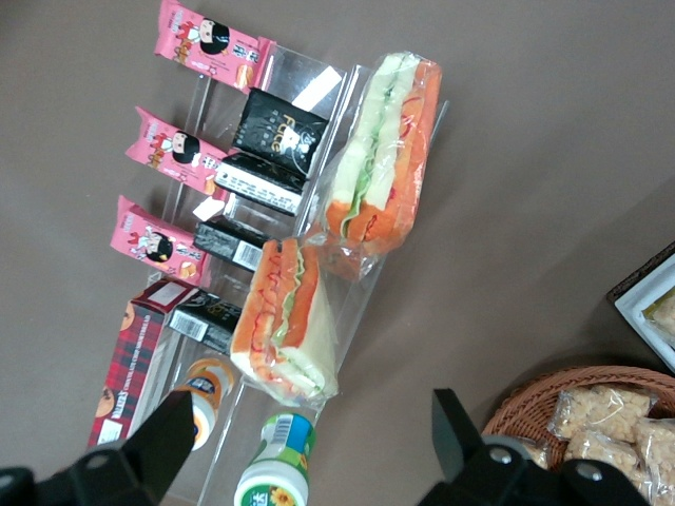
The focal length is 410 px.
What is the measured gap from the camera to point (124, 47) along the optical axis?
454 mm

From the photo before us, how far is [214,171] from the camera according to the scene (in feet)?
1.350

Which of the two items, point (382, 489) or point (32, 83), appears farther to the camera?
point (382, 489)

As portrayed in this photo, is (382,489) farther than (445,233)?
Yes

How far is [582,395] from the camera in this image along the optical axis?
0.463m

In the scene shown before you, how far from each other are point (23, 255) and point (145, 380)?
10.54 inches

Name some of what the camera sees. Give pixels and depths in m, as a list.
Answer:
- sandwich (381,148): 0.241 m
- similar wedge (287,328): 0.255 m
- green-capped bottle (274,477): 0.300 m

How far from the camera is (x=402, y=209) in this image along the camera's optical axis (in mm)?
228

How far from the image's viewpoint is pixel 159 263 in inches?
17.30

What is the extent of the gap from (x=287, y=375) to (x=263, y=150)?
190 millimetres

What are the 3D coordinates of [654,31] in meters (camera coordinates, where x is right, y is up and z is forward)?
(0.317, 0.226, 0.409)

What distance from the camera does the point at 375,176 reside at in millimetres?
229

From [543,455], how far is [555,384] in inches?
4.16

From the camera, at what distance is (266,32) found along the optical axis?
0.438 metres

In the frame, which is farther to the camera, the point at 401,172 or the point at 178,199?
the point at 178,199

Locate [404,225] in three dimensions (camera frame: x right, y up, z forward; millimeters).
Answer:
(35, 16, 227)

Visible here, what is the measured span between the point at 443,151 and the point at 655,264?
0.276 m

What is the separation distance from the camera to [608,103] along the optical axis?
0.429m
